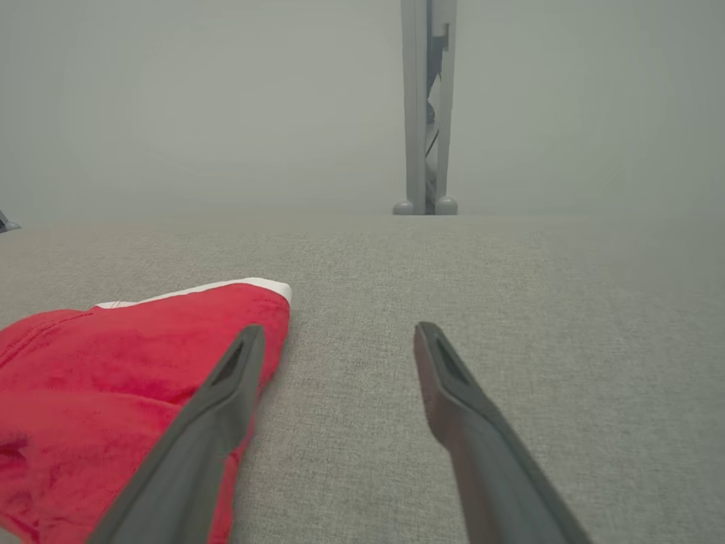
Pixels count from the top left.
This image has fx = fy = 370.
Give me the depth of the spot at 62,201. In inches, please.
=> approximately 31.8 inches
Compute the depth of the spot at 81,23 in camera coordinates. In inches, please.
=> approximately 23.0 inches
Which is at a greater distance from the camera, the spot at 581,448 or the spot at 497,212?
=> the spot at 497,212
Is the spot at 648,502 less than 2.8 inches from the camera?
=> no
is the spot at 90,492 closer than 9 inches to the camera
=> yes
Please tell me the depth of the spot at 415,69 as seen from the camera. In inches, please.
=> approximately 23.1 inches
